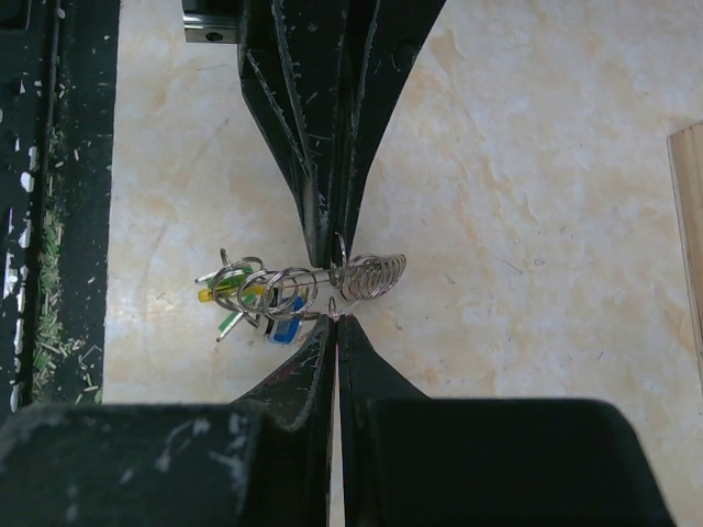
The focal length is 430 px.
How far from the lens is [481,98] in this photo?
35.3 cm

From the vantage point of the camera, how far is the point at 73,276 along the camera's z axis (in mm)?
268

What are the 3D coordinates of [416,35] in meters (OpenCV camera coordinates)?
(0.017, -0.062, 0.114)

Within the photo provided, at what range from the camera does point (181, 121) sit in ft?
0.937

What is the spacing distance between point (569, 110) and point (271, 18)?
334mm

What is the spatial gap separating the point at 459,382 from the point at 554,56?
30.0cm

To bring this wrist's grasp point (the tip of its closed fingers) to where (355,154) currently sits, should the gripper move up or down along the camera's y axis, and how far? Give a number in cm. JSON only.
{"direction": "up", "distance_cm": 5.5}

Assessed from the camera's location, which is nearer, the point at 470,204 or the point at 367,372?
the point at 367,372

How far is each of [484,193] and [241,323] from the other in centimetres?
20.9

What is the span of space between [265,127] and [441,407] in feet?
0.495

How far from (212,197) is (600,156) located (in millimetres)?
329

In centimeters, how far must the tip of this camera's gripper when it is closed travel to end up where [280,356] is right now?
14.1

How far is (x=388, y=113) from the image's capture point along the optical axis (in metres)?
0.129

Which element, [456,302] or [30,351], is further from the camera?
[456,302]

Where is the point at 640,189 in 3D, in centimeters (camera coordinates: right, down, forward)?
(26.1, -7.0, 38.3)

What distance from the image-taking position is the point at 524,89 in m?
0.366

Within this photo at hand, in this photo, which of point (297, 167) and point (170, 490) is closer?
point (170, 490)

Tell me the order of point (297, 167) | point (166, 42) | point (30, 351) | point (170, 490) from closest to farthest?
1. point (170, 490)
2. point (297, 167)
3. point (30, 351)
4. point (166, 42)

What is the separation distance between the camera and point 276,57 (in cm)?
14.5

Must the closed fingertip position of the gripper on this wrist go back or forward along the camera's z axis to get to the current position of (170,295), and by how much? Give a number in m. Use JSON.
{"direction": "forward", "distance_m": 0.118}

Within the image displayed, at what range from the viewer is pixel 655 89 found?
0.409 meters

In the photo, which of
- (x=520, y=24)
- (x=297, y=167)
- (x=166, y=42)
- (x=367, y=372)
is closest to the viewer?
(x=367, y=372)

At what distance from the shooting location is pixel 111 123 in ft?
0.944

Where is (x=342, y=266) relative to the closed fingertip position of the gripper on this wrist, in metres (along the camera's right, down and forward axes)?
(0.000, -0.020, 0.013)

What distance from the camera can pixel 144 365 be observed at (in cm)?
25.6

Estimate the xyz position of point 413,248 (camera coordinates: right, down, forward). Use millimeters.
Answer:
(45, -13, 315)

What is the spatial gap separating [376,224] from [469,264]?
0.078 m
